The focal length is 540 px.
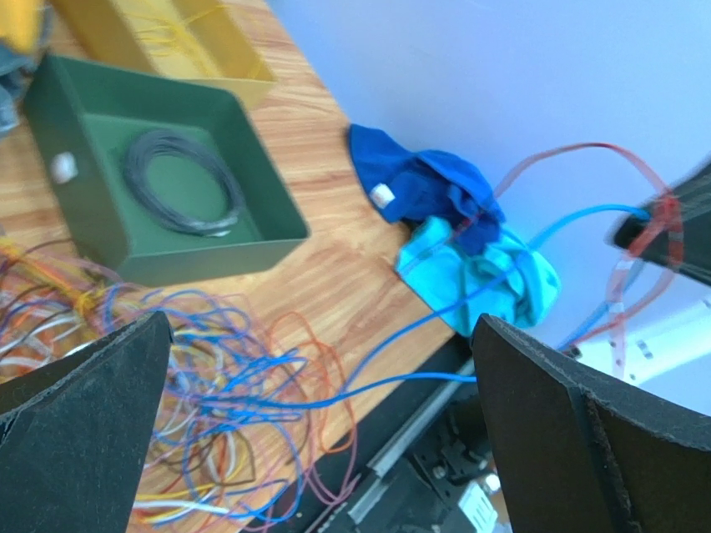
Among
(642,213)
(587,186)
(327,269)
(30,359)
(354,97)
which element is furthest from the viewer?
(354,97)

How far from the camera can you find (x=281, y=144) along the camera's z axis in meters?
0.67

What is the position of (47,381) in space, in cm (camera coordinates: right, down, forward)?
(-5.4, 2.0, 9.1)

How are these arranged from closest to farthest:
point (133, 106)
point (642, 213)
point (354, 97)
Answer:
point (642, 213) → point (133, 106) → point (354, 97)

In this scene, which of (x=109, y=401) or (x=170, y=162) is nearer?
(x=109, y=401)

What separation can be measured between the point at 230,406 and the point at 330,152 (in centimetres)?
44.2

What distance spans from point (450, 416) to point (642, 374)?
18.8 centimetres

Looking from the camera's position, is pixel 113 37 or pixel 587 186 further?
pixel 587 186

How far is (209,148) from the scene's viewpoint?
560 mm

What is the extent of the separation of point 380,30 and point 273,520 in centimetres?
74.0

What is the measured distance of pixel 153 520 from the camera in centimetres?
32.6

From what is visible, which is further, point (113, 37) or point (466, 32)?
point (466, 32)

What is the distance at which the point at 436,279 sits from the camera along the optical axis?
733 mm

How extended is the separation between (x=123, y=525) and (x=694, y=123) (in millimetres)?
779

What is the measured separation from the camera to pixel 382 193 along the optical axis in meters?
0.74

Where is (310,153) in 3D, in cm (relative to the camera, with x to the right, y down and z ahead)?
(-6.0, -14.8, 71.1)

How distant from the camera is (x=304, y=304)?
0.54 metres

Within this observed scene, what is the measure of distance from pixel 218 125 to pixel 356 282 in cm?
23.1

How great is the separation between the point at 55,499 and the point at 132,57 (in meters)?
0.49

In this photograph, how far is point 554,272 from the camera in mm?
768

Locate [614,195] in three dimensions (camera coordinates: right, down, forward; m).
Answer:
(0.349, -0.096, 0.752)

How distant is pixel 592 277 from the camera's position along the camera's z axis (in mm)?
787

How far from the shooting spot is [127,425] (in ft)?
0.38
